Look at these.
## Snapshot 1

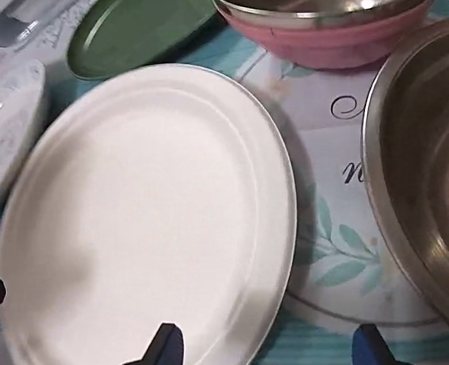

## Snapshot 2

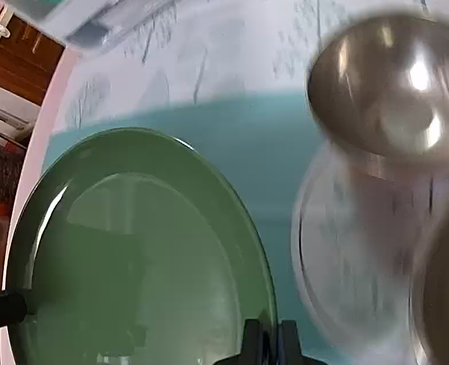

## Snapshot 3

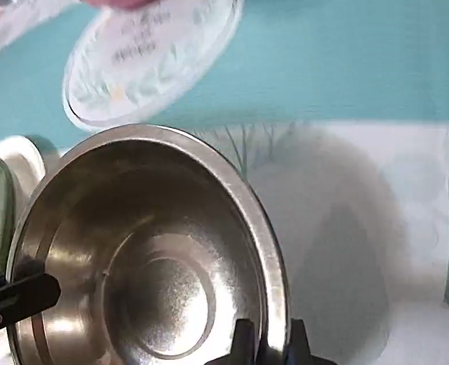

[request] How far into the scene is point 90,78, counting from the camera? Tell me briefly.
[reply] 321mm or so.
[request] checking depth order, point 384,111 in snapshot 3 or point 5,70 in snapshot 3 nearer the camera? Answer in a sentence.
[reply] Point 384,111 in snapshot 3 is closer.
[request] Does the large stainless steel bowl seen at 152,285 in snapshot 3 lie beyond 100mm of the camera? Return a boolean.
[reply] True
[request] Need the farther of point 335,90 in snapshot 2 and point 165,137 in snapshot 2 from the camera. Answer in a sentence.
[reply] Point 335,90 in snapshot 2 is deeper.
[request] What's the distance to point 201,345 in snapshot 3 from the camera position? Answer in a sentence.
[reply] It's about 152mm away.
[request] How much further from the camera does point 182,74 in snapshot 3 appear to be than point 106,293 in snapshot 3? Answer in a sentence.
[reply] That's about 86mm.
